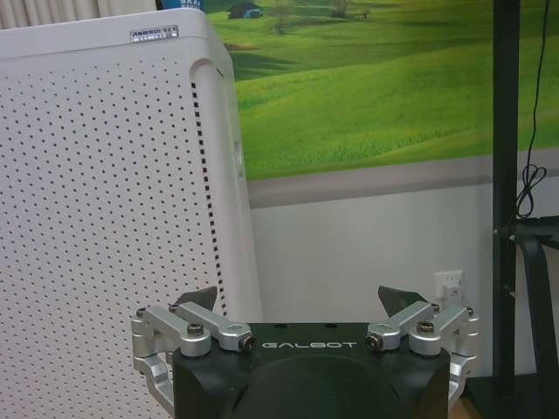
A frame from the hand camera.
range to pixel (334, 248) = 1045mm
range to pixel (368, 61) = 942mm
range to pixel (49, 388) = 596mm
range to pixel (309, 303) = 1082mm
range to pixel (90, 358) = 583mm
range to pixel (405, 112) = 965mm
